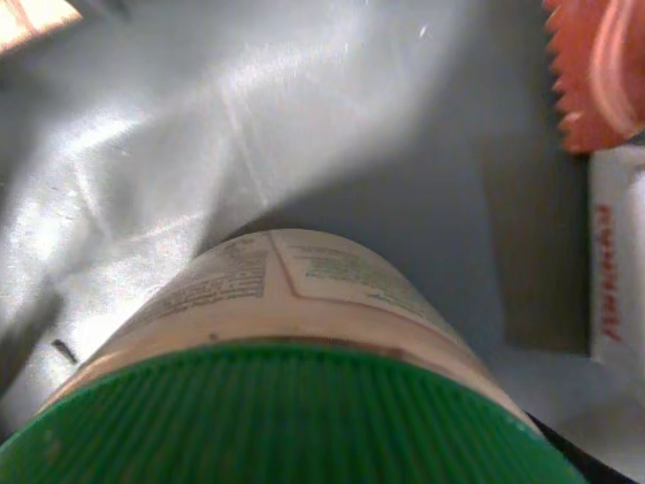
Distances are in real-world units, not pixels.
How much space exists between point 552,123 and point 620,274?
0.034m

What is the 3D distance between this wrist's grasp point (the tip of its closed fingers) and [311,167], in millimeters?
51

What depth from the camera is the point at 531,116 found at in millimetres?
97

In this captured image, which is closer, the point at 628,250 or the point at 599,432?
the point at 628,250

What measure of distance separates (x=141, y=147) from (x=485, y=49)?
7.8cm

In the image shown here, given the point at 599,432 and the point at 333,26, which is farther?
the point at 599,432

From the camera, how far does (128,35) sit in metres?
0.084

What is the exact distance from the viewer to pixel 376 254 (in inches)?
4.04

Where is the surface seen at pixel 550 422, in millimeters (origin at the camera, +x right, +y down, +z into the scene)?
(56, 45, 112)

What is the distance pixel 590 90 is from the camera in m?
0.089

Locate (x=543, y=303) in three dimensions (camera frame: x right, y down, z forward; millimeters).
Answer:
(51, 14, 106)

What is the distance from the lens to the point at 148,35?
0.280 ft

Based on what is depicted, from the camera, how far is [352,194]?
0.329 feet

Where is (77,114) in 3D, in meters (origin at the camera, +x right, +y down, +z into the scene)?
(-0.054, -0.028, 0.092)

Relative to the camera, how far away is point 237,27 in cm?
8.9

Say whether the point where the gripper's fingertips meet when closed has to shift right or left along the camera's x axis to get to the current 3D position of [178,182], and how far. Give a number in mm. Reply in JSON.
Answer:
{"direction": "left", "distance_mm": 25}

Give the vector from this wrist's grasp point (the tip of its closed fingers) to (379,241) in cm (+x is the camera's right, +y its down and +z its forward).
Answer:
(2.2, -3.4, 0.8)

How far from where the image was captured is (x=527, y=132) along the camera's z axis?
0.322 ft

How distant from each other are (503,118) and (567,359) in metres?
0.059

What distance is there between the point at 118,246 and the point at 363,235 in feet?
0.192

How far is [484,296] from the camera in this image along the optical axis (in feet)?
0.347

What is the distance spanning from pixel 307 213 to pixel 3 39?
67 millimetres

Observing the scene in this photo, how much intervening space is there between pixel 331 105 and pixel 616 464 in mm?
113

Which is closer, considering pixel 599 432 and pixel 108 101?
pixel 108 101

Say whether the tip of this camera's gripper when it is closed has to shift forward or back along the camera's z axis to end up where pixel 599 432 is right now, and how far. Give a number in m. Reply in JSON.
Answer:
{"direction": "forward", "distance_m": 0.018}
